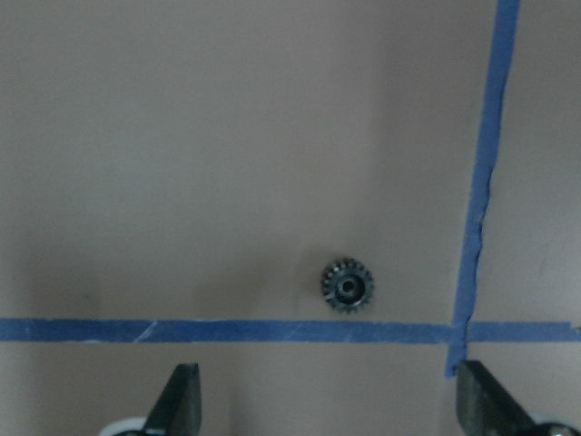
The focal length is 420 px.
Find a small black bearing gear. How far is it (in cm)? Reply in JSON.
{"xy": [348, 286], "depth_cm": 18.1}
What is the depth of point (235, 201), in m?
0.173
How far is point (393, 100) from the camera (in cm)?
17.3
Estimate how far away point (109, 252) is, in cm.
17.1
